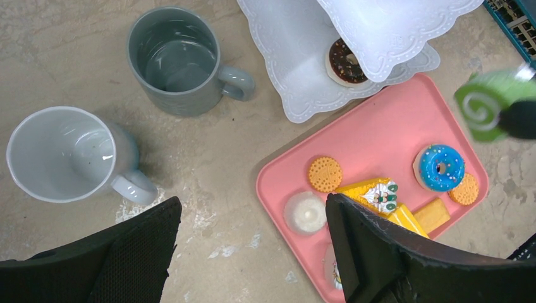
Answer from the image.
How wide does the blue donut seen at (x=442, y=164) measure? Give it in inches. Roughly 2.5 inches.
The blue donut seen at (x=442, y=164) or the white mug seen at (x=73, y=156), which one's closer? The white mug.
